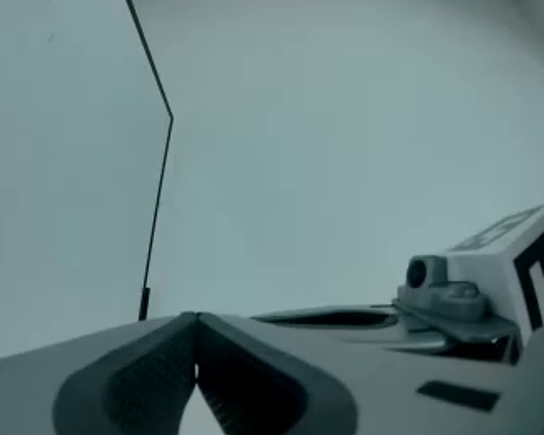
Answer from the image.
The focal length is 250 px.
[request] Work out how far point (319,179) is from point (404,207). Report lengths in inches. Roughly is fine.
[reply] About 13in apart.
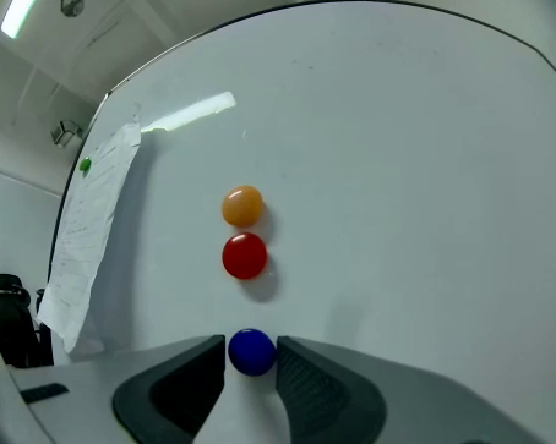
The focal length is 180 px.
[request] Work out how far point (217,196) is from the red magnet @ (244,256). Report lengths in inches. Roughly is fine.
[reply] About 2in apart.
